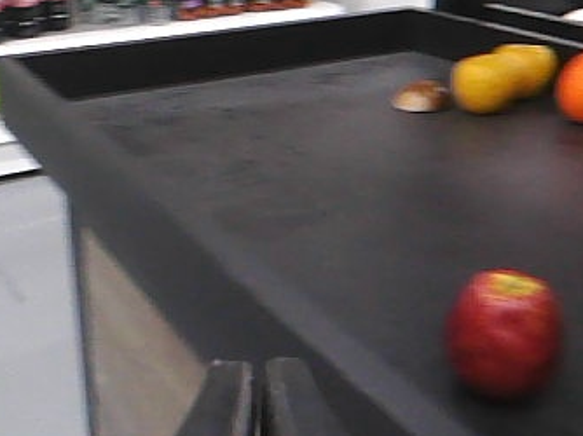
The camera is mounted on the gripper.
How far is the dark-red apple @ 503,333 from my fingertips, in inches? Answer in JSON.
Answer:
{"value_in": 17.1}
